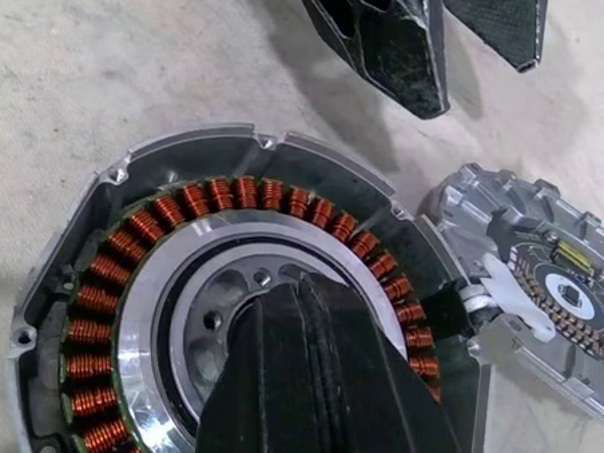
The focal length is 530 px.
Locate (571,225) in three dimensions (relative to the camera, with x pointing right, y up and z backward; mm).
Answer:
(80, 0, -164)

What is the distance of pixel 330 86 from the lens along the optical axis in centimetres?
16.7

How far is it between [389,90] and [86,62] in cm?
7.7

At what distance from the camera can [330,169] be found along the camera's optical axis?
12.0 cm

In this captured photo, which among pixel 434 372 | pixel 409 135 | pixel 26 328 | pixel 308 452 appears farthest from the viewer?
pixel 409 135

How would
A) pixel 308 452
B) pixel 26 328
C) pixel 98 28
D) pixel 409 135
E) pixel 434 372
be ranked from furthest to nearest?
pixel 409 135 → pixel 98 28 → pixel 434 372 → pixel 26 328 → pixel 308 452

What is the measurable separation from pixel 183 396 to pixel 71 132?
71mm

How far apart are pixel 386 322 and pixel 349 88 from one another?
0.287 ft

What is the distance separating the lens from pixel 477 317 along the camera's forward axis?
0.113m

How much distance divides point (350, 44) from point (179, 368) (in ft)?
0.273

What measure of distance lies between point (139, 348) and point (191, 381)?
11mm

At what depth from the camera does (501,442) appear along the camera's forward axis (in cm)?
13.6

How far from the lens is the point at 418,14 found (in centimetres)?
11.2

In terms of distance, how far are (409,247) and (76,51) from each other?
0.098m

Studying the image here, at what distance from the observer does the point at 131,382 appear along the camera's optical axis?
0.086m

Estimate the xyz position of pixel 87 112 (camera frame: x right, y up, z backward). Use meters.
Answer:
(-0.053, 0.028, -0.126)

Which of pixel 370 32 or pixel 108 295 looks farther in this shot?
pixel 370 32

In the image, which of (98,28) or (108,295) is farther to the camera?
(98,28)

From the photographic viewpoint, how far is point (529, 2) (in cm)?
15.2

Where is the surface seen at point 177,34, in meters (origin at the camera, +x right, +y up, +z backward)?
(-0.036, 0.055, -0.150)

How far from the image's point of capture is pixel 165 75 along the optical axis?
0.465ft

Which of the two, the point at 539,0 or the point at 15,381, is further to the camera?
the point at 539,0

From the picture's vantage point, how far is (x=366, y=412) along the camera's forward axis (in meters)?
0.061
